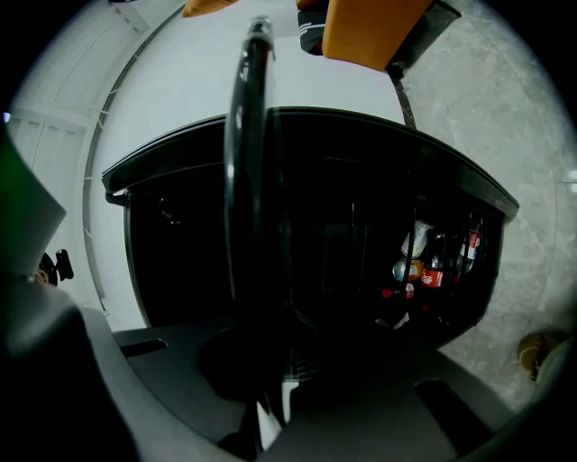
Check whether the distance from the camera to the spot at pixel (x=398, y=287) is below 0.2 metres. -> No
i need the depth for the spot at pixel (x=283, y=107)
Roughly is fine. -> 0.10 metres
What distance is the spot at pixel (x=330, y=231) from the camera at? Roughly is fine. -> 0.44 metres
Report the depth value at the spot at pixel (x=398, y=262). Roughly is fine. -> 0.37 metres
